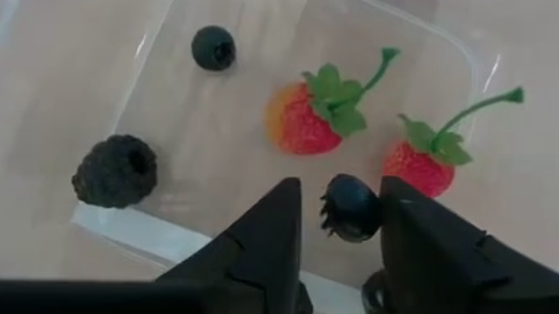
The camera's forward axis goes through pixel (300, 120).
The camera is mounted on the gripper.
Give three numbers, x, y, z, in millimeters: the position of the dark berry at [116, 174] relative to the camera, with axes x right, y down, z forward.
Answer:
(-61, 18, 146)
